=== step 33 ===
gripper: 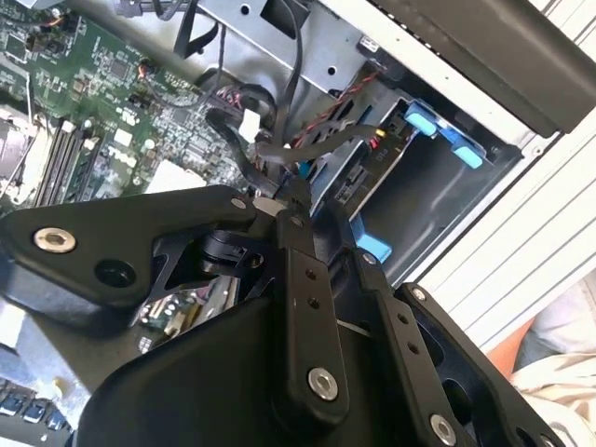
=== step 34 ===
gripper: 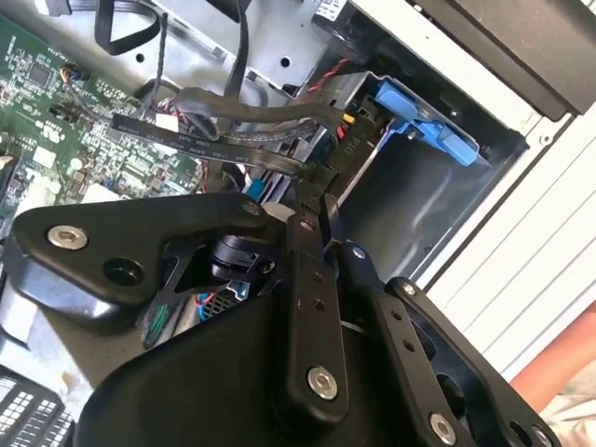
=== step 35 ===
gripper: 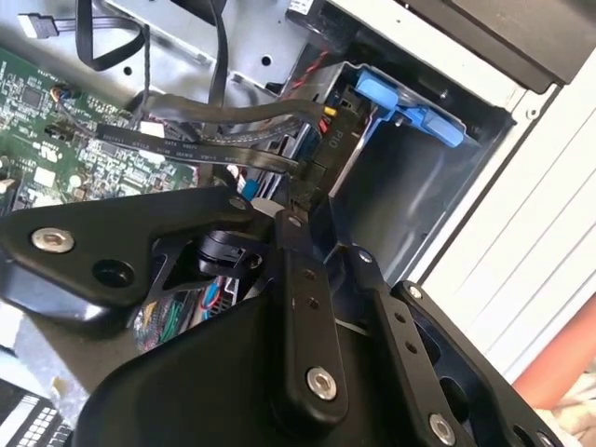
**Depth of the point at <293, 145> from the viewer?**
Around 0.163 m.

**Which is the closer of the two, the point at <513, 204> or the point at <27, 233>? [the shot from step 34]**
The point at <27, 233> is closer to the camera.

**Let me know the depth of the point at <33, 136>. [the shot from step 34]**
Estimated at 0.265 m.

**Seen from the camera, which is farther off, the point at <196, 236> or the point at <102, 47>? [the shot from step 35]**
The point at <102, 47>, by depth.

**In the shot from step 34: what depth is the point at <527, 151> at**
It's about 0.139 m away.

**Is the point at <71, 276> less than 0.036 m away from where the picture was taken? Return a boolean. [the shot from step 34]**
false

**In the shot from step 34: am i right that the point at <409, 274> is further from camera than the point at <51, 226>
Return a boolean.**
true

